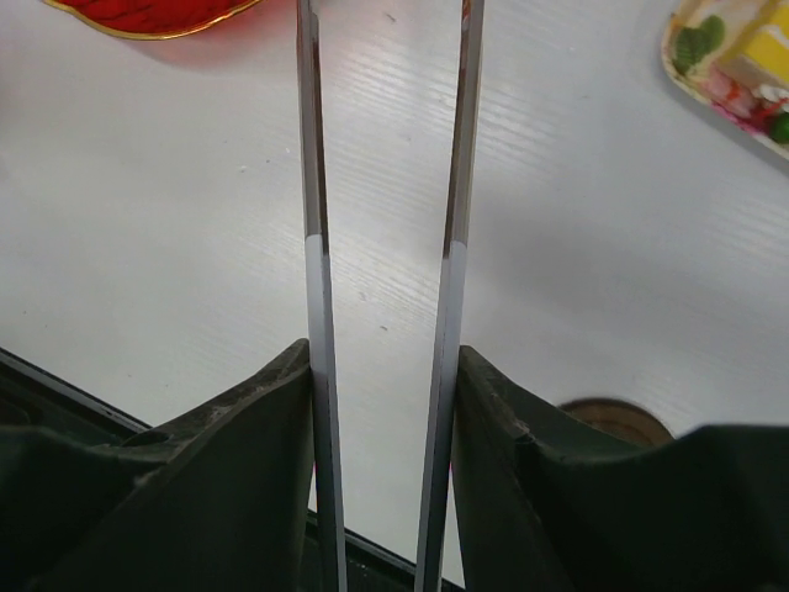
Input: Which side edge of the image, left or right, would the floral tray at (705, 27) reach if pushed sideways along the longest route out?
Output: left
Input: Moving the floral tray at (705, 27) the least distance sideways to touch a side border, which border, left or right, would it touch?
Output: right
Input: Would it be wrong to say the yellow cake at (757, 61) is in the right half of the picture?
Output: no
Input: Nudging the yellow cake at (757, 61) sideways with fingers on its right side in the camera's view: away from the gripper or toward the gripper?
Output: toward the gripper
